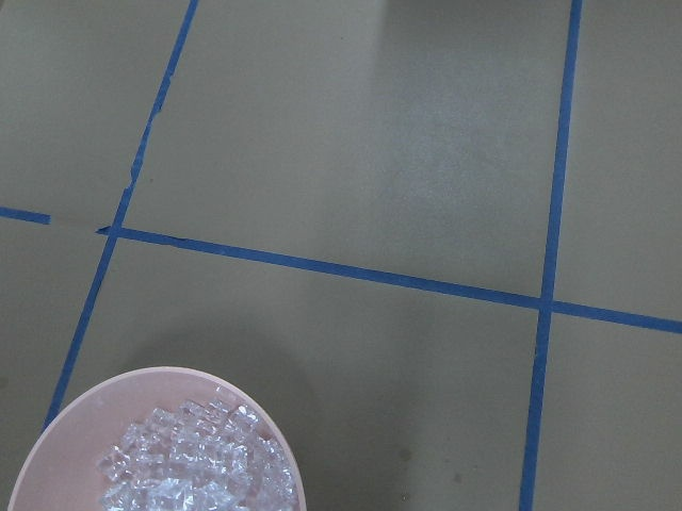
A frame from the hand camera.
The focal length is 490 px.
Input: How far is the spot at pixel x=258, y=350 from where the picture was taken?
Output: Around 43.4 centimeters.
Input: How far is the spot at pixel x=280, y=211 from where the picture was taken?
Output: Around 46.9 centimeters.
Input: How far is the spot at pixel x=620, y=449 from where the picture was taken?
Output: Around 38.4 centimeters.
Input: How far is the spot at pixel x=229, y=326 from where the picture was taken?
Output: Around 44.2 centimeters.
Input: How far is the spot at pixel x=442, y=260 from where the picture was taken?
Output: Around 44.0 centimeters.
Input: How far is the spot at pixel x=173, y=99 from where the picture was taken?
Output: Around 51.7 centimeters.
